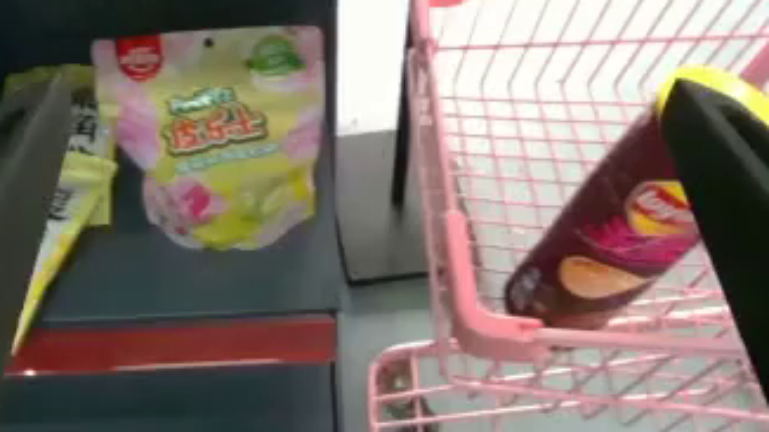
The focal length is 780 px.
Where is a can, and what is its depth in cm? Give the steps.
Pixel: (623, 232)
Edges: (597, 165), (687, 251)
Size in the image = √((687 - 597)² + (251 - 165)²) = 124 px
Physical size ≈ 6.8 cm
Distance from the camera = focal length · physical size / size in the image = 780 · 6.8 / 124 = 42.8 cm
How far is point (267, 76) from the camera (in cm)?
58.7
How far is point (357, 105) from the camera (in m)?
1.505
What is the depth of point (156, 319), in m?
0.641
